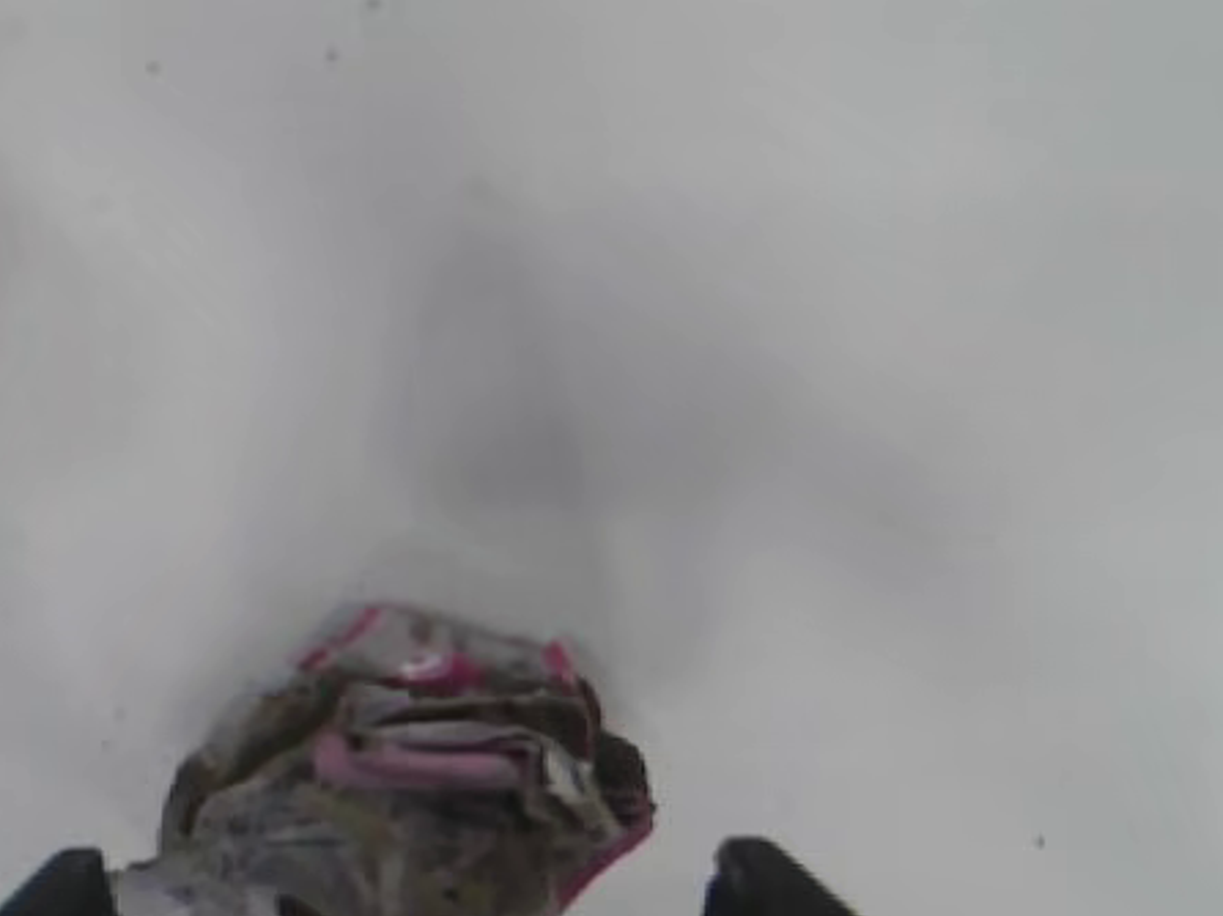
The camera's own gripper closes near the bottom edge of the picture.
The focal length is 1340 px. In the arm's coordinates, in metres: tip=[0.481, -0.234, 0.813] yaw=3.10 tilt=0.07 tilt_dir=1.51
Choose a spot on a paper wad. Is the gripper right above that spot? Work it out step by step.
Paper wad: at (390, 793)
Spot straight below the gripper: (400, 882)
Gap right in the image ≈ 0.000 m
Gap up in the image ≈ 0.006 m
Image right, in the arm's axes = (cos(yaw), sin(yaw)) = (cos(3.10), sin(3.10)) = (-0.999, 0.042)
Image up, in the arm's axes = (-sin(yaw), cos(yaw)) = (-0.042, -0.999)
Move = gap right × image right + gap up × image up = 0.000 × (-0.999, 0.042) + 0.006 × (-0.042, -0.999) = (0.000, -0.006) m
Goal = tip + move = (0.481, -0.234) + (0.000, -0.006) = (0.481, -0.240) m
Distance to move = √(0.000² + (-0.006)²) = 0.006 m
Lined up (within 0.02 m)? 0.006 < 0.02, so yes
